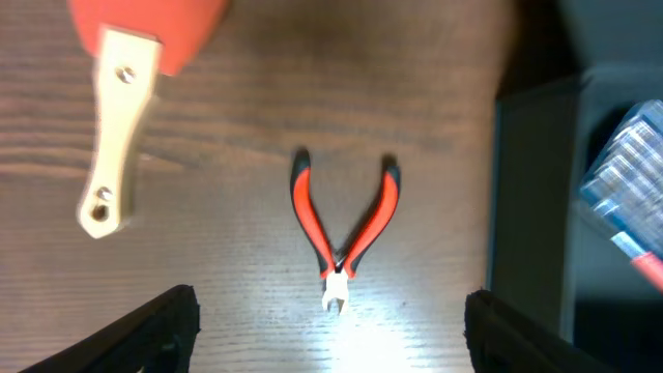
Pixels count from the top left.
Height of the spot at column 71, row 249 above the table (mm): 0
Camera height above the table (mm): 230
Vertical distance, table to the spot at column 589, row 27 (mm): 74
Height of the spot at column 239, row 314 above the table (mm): 0
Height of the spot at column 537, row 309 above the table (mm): 59
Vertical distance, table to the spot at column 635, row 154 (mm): 21
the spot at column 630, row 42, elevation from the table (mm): 79
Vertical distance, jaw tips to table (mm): 139
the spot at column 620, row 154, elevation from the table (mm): 21
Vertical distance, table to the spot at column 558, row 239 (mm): 71
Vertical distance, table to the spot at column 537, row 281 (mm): 57
